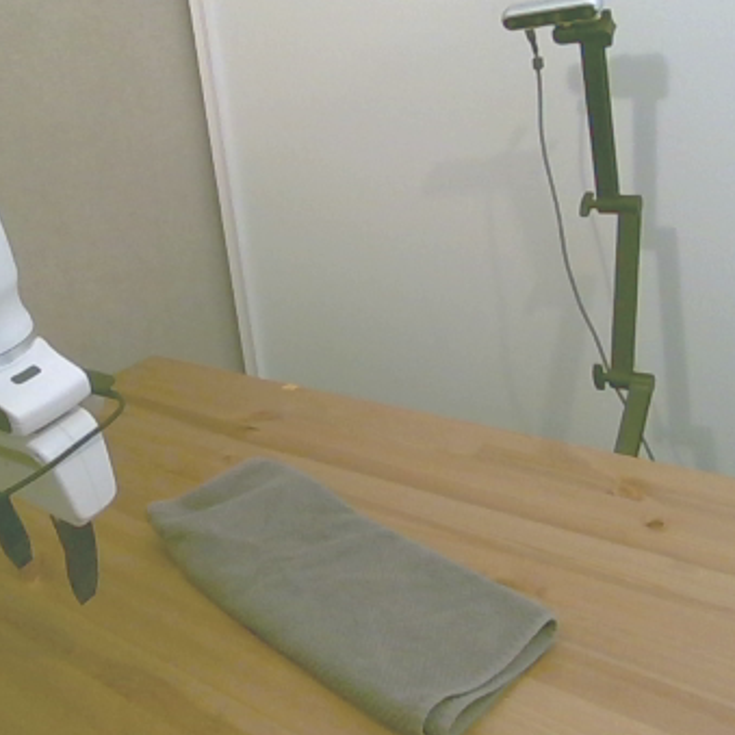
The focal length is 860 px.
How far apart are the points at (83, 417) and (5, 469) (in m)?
0.091
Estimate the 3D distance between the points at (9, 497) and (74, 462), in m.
0.159
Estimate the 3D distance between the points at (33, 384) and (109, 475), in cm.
8.6
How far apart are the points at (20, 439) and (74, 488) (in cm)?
5.1
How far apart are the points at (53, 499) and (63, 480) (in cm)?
3.7
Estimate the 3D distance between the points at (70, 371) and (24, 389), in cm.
3.5
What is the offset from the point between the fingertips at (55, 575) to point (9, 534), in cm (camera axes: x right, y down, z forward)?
-4.1, -3.1, 1.0
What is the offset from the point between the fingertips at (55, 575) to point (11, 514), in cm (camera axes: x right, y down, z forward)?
-3.9, -4.7, 1.0
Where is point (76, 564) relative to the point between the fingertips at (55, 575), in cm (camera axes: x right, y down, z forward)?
3.0, -2.7, -5.1
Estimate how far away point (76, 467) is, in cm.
59.7
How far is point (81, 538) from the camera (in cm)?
65.6
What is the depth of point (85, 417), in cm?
61.0
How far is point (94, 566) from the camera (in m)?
0.677
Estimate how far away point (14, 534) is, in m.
0.724
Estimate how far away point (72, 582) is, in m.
0.667
